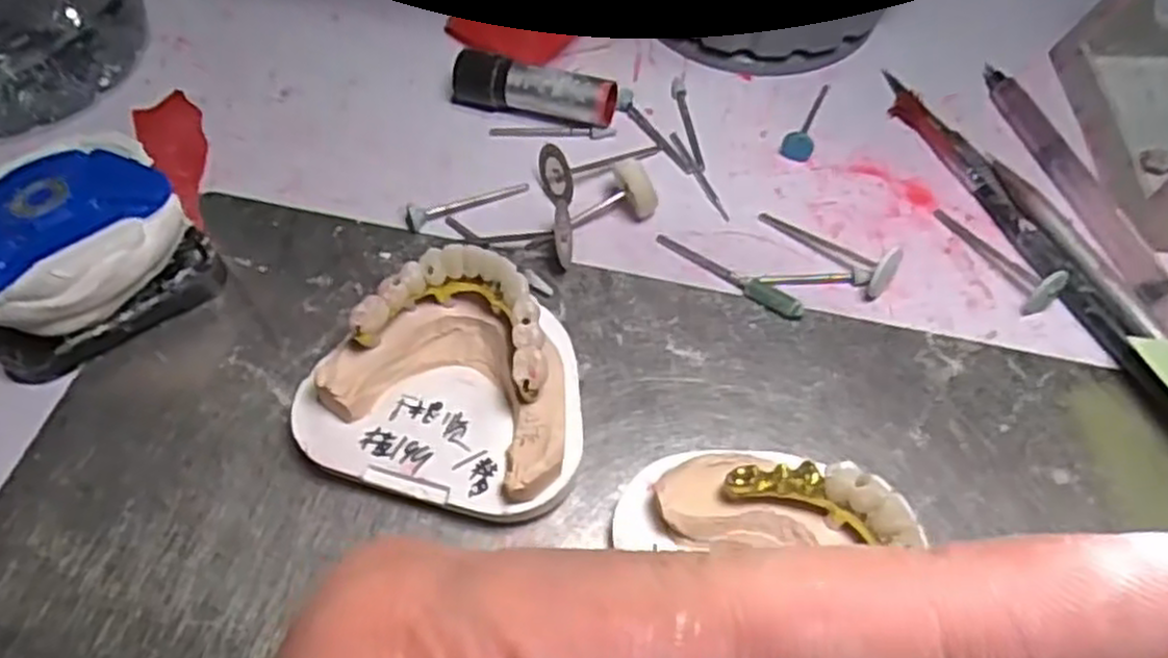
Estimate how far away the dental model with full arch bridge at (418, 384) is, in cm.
22.0
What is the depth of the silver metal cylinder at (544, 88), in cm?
29.2
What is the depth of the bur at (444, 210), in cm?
27.6
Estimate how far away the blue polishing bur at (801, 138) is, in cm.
29.5
